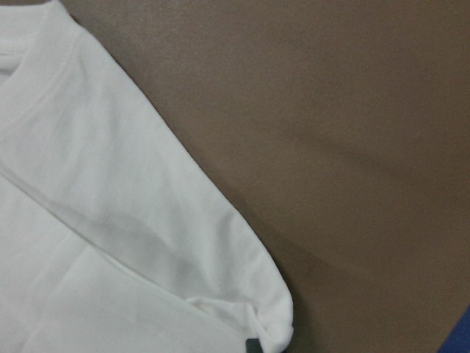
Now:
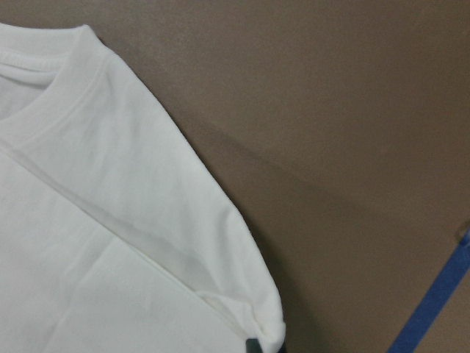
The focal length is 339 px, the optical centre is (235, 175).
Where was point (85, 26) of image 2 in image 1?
[55, 1]
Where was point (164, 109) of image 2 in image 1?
[147, 98]
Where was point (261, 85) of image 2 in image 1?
[258, 71]
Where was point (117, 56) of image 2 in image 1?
[93, 36]
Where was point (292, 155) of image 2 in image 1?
[293, 152]
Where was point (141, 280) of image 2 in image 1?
[119, 294]
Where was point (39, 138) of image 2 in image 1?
[3, 131]
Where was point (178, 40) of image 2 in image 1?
[163, 19]
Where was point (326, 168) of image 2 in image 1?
[332, 167]
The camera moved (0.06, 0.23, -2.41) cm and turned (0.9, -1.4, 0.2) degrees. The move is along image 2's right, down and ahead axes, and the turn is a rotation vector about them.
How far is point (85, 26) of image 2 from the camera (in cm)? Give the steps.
Same point in image 1: (55, 1)
Lens distortion: small
Corrected for the turn = (55, 1) rotated by (-0.9, 1.4, -0.2) degrees = (66, 10)
Disparity in x = 66 − 85 = -19 px
Pixels from centre = 66 − 235 = -169 px
Depth = (focal length × move right − pixels from centre × move ahead) / disparity = (339 × 0.06 − (-169) × (-2.41)) / (-19) = (20.34 − 407.29) / (-19) = -386.95 / (-19) = 20.4 cm
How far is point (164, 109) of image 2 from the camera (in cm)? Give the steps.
Same point in image 1: (147, 98)
Lens distortion: small
Corrected for the turn = (147, 98) rotated by (-0.9, 1.4, -0.2) degrees = (156, 104)
Disparity in x = 156 − 164 = -8 px, too small to triangulate
Depth by eye ≈ 20.0 cm
